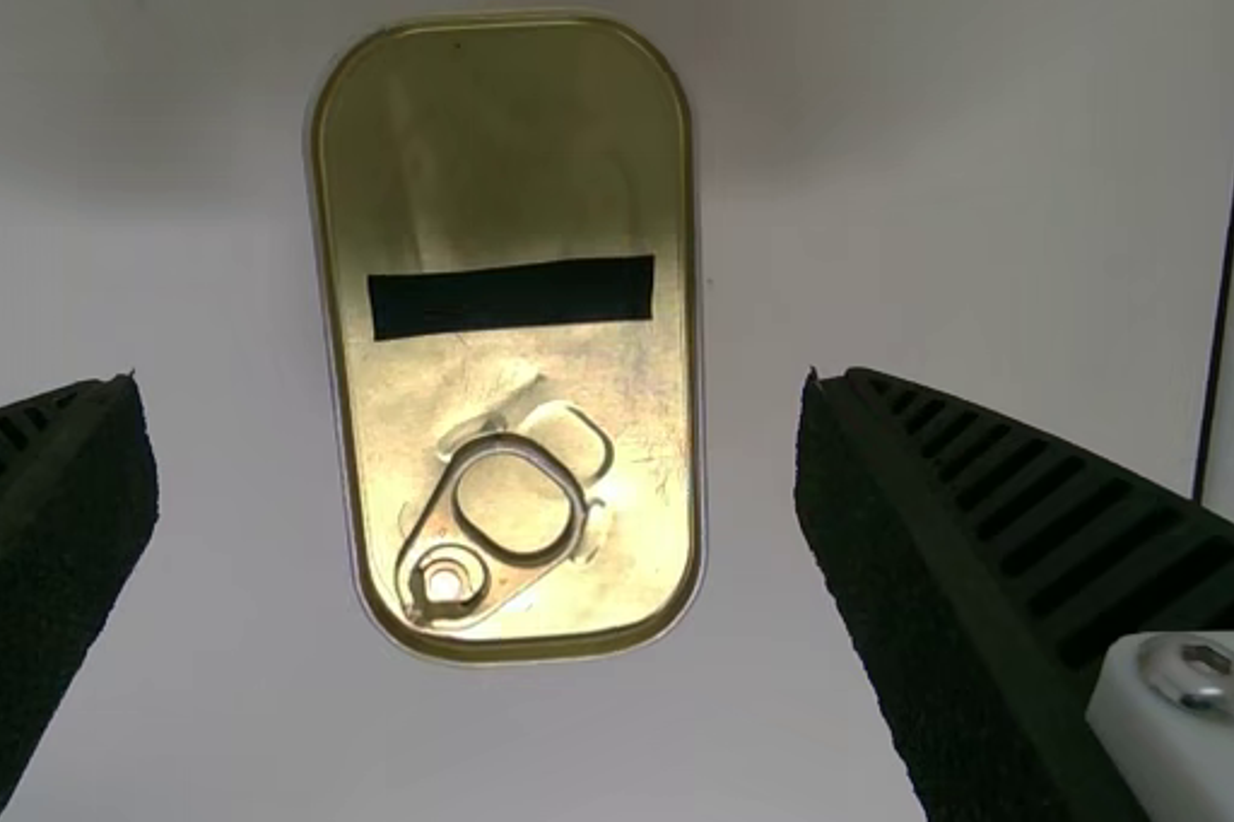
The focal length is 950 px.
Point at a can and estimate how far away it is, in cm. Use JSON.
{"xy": [504, 172], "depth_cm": 14.1}
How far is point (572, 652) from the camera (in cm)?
15.7
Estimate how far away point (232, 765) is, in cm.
21.1
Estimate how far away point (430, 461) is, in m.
0.151
